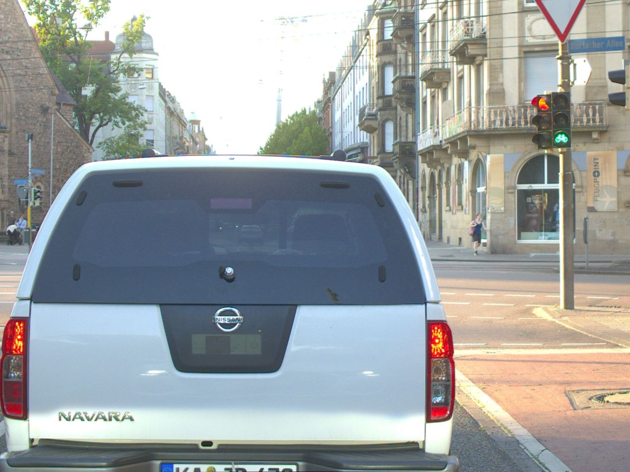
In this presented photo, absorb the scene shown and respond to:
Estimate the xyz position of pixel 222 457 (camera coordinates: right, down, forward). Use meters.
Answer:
(-0.35, 0.83, 5.09)

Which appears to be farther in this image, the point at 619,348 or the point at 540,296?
the point at 540,296

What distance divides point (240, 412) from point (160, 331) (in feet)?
1.39

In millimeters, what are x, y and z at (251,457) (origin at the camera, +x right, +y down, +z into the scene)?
(-237, 830, 5079)

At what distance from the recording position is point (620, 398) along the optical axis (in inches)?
422

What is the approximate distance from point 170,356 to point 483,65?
172ft

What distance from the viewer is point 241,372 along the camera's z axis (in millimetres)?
5084

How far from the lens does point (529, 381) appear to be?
11879 millimetres

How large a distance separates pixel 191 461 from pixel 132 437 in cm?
24

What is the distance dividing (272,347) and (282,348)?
0.15 feet

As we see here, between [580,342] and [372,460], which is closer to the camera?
[372,460]

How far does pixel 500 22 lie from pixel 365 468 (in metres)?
48.4

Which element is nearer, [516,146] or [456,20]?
[516,146]

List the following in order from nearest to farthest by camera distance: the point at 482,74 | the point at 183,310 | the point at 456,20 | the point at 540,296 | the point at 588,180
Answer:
the point at 183,310, the point at 540,296, the point at 588,180, the point at 482,74, the point at 456,20

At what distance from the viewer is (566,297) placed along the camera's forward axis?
2276cm

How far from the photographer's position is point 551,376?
1225 centimetres

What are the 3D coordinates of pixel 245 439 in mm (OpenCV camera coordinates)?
(-263, 760, 5057)

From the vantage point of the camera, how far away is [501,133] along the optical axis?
2020 inches

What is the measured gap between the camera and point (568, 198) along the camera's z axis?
203ft

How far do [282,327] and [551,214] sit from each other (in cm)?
4735

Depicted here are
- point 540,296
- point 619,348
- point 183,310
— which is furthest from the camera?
point 540,296

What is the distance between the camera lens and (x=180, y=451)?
5.07m

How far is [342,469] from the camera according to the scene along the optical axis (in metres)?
5.02
